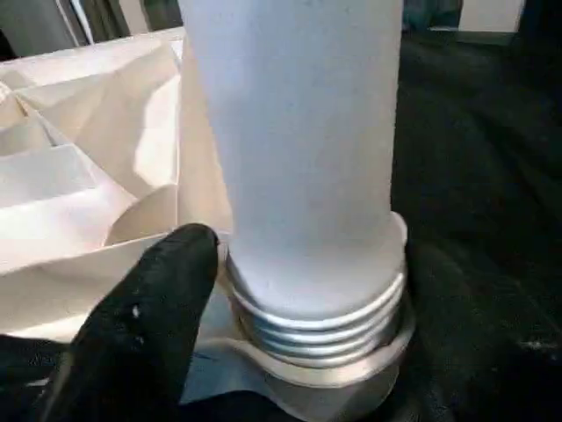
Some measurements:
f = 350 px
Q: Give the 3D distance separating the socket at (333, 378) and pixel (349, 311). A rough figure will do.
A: 17 millimeters
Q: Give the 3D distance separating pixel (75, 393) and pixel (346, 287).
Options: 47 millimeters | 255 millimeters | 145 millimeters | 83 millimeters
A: 47 millimeters
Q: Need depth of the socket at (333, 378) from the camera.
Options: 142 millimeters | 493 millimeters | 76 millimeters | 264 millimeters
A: 76 millimeters
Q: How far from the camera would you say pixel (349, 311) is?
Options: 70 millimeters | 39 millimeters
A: 70 millimeters
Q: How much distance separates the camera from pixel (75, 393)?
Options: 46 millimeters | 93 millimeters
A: 46 millimeters
